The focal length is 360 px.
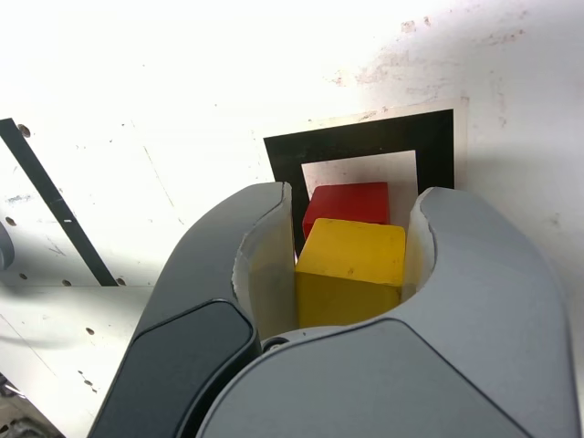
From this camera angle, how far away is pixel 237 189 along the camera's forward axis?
8.71 inches

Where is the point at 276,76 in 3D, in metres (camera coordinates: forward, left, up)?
(0.178, 0.006, 0.072)

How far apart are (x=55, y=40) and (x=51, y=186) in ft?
0.356

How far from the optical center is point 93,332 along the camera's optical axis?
0.363 metres

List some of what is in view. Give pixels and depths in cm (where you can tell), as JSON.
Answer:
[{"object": "yellow cube", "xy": [350, 271]}, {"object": "red cube", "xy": [347, 203], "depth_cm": 18.4}]

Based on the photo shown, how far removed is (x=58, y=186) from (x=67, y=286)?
117 mm

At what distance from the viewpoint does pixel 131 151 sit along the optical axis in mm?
226

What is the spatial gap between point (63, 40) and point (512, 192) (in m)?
0.255

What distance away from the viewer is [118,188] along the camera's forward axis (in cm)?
24.6

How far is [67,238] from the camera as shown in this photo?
29.0 centimetres

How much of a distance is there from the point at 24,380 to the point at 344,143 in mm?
554

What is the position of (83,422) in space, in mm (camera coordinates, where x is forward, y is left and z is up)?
(515, 301, -297)

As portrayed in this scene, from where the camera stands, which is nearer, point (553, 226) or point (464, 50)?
point (464, 50)

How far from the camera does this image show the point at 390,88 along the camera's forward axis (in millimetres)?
169

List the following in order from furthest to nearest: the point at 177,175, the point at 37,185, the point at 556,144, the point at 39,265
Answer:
the point at 39,265 > the point at 37,185 > the point at 177,175 > the point at 556,144

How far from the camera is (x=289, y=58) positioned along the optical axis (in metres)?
0.172

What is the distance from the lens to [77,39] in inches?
7.64

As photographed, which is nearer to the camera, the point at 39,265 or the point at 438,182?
the point at 438,182
